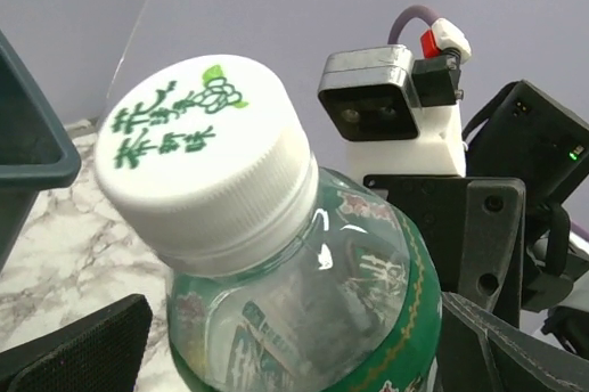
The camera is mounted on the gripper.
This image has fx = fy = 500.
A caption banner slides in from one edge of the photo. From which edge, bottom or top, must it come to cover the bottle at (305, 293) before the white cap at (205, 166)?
bottom
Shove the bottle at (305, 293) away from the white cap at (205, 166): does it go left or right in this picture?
right
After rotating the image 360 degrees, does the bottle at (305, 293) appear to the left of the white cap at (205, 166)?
no
